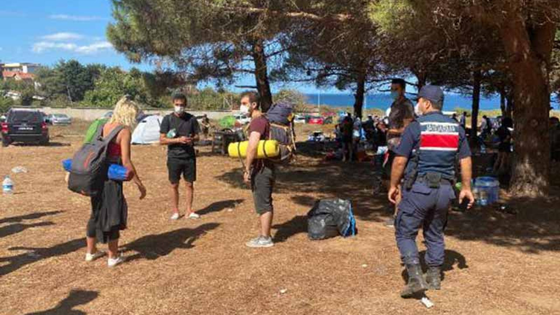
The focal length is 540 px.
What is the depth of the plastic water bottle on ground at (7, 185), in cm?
981.2
